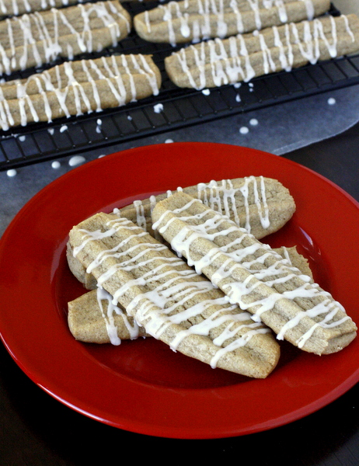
Q1. please estimate depth for the cookie stick at pixel x=116, y=319
In mm, please. No need to be exact.
A1. approx. 526 mm

Q2. How far away from the viewer does the cinnamon cookie stick at pixel x=222, y=198 sit in mm? No need to be exact.
A2. approx. 595 mm

Q3. In this picture, how far from the camera is the spot at pixel x=280, y=124 in mm? No need to be exact.
A3. approx. 743 mm

Q4. The cookie stick at pixel x=116, y=319 from the cinnamon cookie stick at pixel x=222, y=198, distance in mm? No need to be exact.
A4. approx. 123 mm

Q5. Distance of the spot at pixel x=179, y=12 relative to the spot at pixel x=45, y=89 in mm? No need to be exact.
A5. approx. 157 mm

Q6. What is the depth value of the spot at pixel x=179, y=12 in mm? No need to be exact.
A6. approx. 764 mm

Q7. The spot at pixel x=22, y=397 and the spot at pixel x=45, y=89: which is further from the camera?
A7. the spot at pixel x=45, y=89

